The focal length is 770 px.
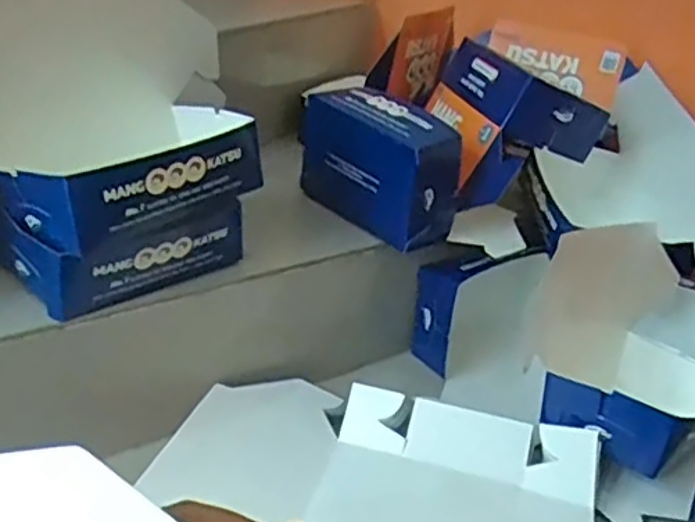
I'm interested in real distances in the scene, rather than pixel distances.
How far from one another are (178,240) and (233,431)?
7.42 inches

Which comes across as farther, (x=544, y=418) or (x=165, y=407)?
(x=165, y=407)

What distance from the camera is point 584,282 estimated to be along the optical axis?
0.74 meters

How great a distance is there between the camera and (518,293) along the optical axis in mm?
860

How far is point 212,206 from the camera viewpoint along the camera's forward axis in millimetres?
619

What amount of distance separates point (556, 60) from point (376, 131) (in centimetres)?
33.0

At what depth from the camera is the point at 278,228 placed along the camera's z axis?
829 millimetres

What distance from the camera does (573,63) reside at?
0.90 metres

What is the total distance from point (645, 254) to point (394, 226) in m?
0.25

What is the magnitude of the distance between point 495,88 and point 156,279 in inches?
15.10

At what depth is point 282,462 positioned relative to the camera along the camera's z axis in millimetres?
684

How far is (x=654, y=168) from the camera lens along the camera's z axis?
790 mm

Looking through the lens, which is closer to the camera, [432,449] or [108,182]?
[108,182]

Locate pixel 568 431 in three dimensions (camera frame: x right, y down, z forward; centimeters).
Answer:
(18.9, 14.5, 65.4)

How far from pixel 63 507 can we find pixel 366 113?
1.726ft

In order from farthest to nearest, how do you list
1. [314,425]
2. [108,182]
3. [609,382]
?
[609,382]
[314,425]
[108,182]

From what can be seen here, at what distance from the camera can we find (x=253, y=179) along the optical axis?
25.04 inches

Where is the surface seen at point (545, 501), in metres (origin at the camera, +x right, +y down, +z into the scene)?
(0.167, 0.203, 0.644)

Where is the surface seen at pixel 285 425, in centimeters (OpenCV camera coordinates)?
(-5.6, 14.9, 69.6)

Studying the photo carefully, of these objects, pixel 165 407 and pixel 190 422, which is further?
pixel 165 407

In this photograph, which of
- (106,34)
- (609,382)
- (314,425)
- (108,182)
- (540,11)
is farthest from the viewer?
(540,11)

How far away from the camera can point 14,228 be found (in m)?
0.57

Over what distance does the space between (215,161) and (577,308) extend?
1.285 ft
